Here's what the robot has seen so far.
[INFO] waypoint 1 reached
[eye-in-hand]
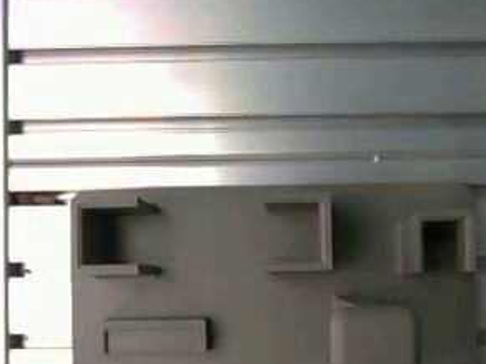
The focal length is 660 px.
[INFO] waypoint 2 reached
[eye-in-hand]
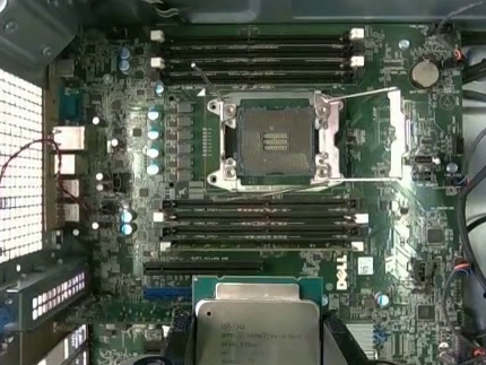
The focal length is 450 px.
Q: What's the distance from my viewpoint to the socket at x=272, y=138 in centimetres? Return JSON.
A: {"answer_cm": 34.2}
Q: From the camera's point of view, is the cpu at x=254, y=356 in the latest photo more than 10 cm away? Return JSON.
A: {"answer": true}
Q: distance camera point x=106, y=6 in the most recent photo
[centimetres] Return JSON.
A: {"answer_cm": 30.5}
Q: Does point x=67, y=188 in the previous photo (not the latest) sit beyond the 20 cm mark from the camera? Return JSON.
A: {"answer": true}
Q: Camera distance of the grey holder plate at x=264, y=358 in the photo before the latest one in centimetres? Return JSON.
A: {"answer_cm": 34.5}
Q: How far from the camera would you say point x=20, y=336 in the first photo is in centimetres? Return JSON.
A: {"answer_cm": 37.0}
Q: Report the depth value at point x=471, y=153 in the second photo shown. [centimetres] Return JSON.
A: {"answer_cm": 35.3}
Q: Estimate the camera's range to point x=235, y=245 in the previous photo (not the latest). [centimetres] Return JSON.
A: {"answer_cm": 35.5}
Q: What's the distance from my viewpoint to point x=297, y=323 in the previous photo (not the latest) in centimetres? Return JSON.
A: {"answer_cm": 34.6}
